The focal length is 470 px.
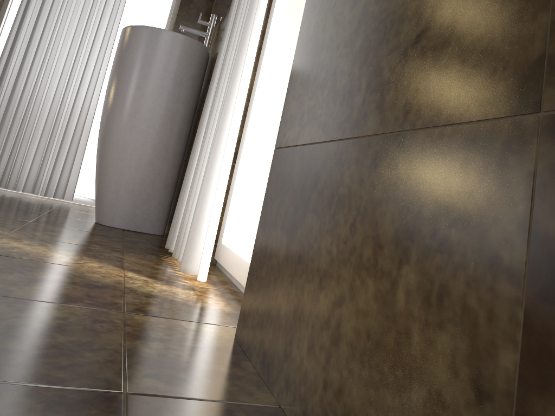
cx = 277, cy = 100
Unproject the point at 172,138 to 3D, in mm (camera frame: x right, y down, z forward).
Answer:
(-475, 174, 2110)

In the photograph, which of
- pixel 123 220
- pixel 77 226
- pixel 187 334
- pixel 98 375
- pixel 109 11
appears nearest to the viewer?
pixel 98 375

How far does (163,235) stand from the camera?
2149 millimetres

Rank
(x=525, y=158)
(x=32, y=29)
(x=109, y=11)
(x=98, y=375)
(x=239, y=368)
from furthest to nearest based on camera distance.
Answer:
(x=109, y=11)
(x=32, y=29)
(x=239, y=368)
(x=98, y=375)
(x=525, y=158)

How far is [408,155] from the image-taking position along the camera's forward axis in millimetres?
486

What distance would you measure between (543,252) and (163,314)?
0.79 metres

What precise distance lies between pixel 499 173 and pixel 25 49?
2.83 metres

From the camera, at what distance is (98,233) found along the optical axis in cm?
180

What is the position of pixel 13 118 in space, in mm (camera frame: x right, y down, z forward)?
(-1462, 100, 2597)

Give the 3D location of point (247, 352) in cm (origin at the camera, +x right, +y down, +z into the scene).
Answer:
(-5, 42, 78)

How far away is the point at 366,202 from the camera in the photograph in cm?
54

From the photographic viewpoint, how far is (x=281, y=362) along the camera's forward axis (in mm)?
644

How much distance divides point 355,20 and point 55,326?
2.17ft

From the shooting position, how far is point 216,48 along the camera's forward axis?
226cm

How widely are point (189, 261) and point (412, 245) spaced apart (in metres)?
0.88

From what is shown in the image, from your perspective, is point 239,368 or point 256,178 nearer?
point 239,368

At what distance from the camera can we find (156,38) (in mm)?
2108

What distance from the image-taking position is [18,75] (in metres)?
2.63

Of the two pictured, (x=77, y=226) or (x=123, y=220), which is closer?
(x=77, y=226)

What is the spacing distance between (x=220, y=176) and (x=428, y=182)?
2.76 ft

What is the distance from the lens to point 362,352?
47 centimetres

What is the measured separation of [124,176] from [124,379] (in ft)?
4.99

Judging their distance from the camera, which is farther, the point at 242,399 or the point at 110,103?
the point at 110,103
